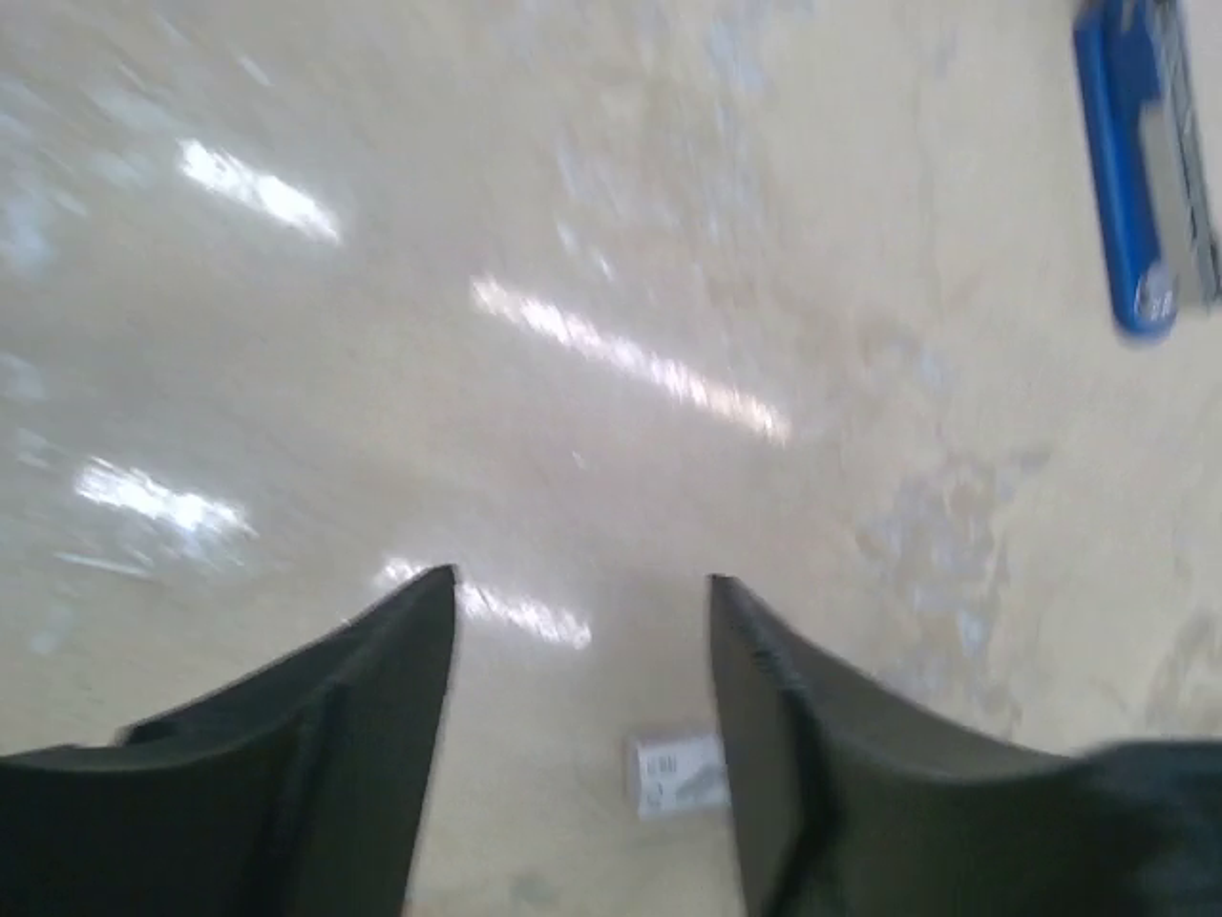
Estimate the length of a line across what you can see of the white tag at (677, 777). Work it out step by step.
Physical span ~ 3.2 cm
Edges: (673, 735), (682, 813)
Span in pixels = sqrt((682 - 673)**2 + (813 - 735)**2) = 79 px
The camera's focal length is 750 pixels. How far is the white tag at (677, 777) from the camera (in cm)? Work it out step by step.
Depth = focal length * physical span / span in pixels = 750 * 3.2 / 79 = 30.4 cm
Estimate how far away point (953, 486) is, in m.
0.349
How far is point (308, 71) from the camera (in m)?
0.244
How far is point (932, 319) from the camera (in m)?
0.332
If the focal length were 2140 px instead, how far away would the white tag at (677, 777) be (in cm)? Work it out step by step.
Depth = focal length * physical span / span in pixels = 2140 * 3.2 / 79 = 86.7 cm
